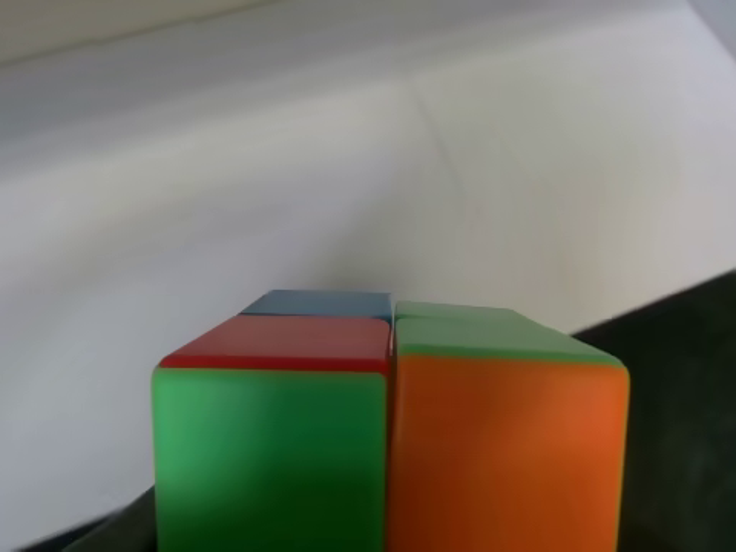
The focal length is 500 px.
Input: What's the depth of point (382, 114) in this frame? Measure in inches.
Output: 9.6in
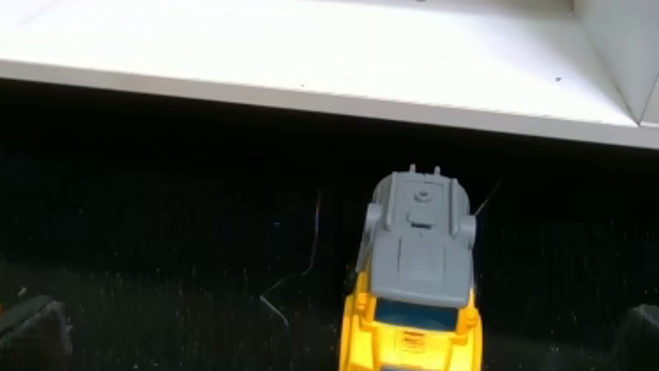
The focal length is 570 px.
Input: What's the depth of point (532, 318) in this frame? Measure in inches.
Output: 11.7in
